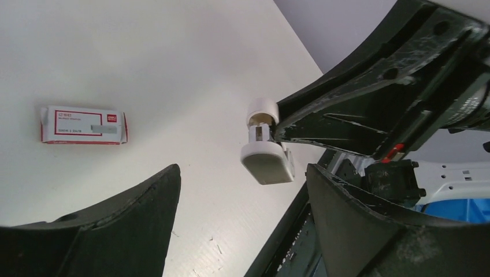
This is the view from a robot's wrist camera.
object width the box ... 0.040 m
